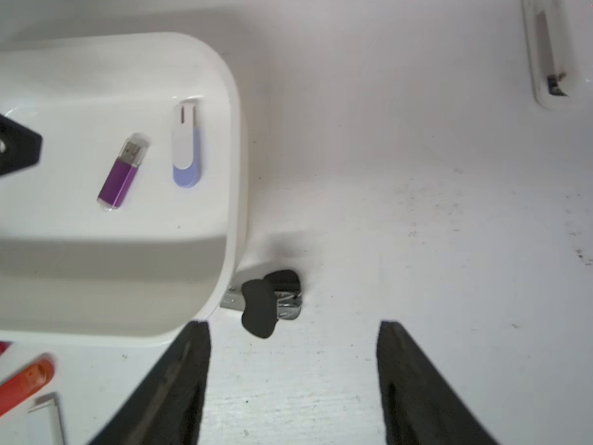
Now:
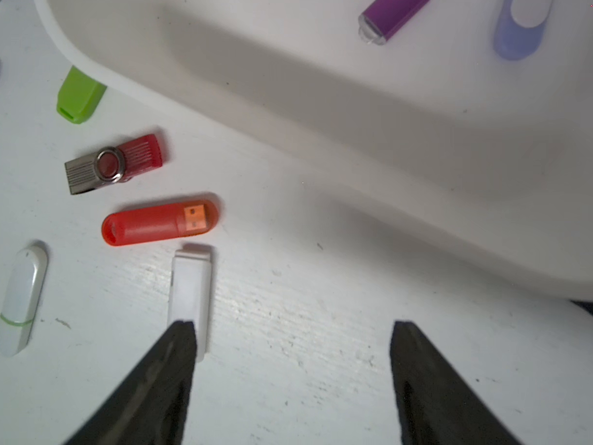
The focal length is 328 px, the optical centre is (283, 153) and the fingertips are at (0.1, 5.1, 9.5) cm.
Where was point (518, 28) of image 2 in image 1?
[181, 170]
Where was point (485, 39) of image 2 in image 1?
[173, 181]
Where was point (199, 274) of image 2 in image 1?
[48, 418]
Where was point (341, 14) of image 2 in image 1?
[88, 200]
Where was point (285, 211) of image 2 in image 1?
[94, 343]
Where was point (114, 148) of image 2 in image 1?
out of view
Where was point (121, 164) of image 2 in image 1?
out of view
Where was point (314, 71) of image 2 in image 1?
[84, 242]
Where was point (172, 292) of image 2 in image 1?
[31, 442]
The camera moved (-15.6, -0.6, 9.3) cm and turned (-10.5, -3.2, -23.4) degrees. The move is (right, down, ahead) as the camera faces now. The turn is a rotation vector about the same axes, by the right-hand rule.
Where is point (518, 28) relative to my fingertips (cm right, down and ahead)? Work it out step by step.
In image 1: (181, 170)
Lens distortion: small
Without the rotation = (181, 170) rotated by (10.5, 3.2, 23.4) degrees = (212, 73)
Shift in x = 212 - 518 = -306 px
Pixels from centre = 212 - 283 = -71 px
Depth = (focal length × move right - pixels from centre × move ahead) / shift = (328 × (-15.6) - (-71) × 9.3) / (-306) = (-5116.8 - (-660.3)) / (-306) = -4456.5 / (-306) = 14.6 cm
Right of the camera ≈ 10.5 cm
Down from the camera ≈ -5.2 cm
Offset = (right, down, depth) - fingertips = (10.5, -5.2, 14.6) - (0.1, 5.1, 9.5) = (10.4, -10.3, 5.1) cm
Would closing now pinch that exact spot? no
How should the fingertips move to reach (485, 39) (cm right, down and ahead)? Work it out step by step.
In image 1: (173, 181)
Lens distortion: small
Without the rotation = (173, 181) rotated by (10.5, 3.2, 23.4) degrees = (201, 80)
Shift in x = 201 - 485 = -284 px
Pixels from centre = 201 - 283 = -82 px
Depth = (focal length × move right - pixels from centre × move ahead) / shift = (328 × (-15.6) - (-82) × 9.3) / (-284) = (-5116.8 - (-762.6)) / (-284) = -4354.2 / (-284) = 15.3 cm
Right of the camera ≈ 9.4 cm
Down from the camera ≈ -5.0 cm
Offset = (right, down, depth) - fingertips = (9.4, -5.0, 15.3) - (0.1, 5.1, 9.5) = (9.3, -10.1, 5.8) cm
Would closing now pinch that exact spot? no
